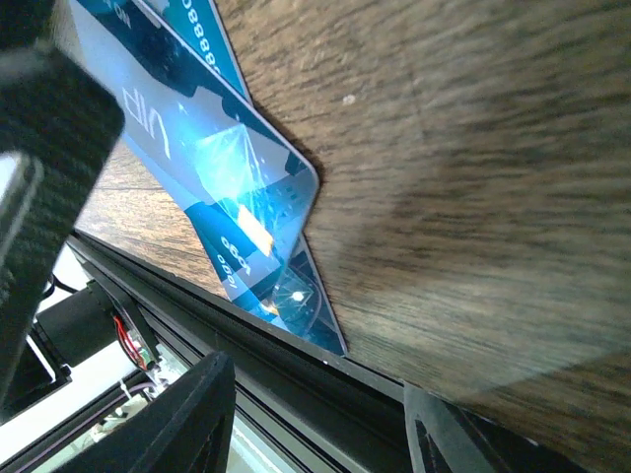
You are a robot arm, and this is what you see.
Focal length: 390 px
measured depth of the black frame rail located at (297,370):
15.1 centimetres
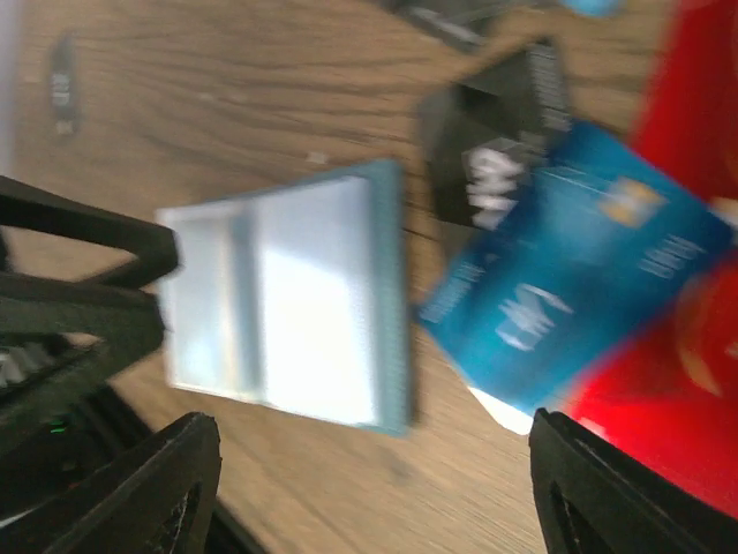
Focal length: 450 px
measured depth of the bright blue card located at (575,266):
13.3 centimetres
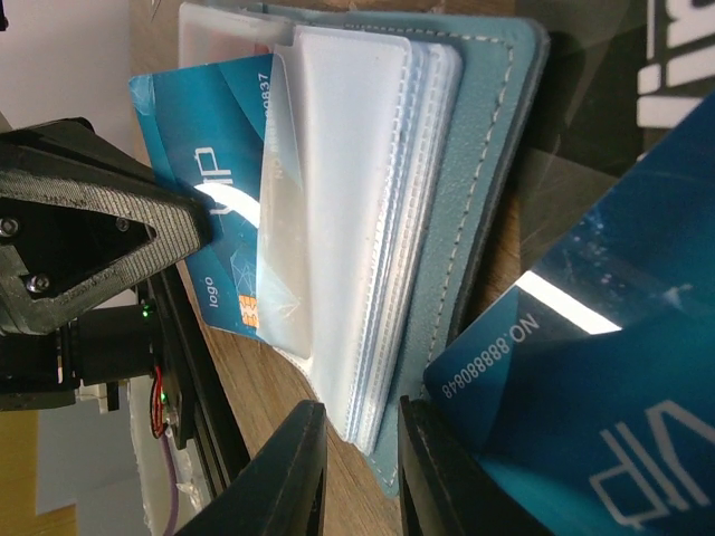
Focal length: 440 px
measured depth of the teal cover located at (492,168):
7.0 centimetres
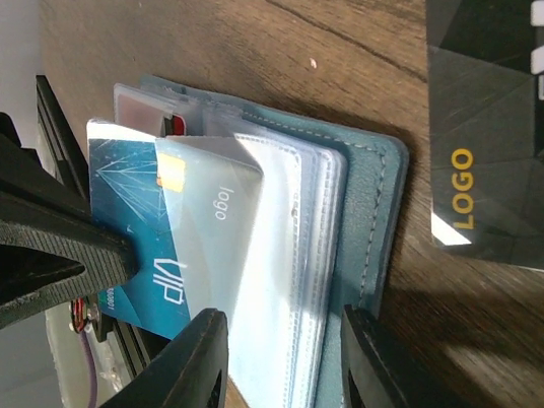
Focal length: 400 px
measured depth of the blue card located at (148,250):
13.1 centimetres
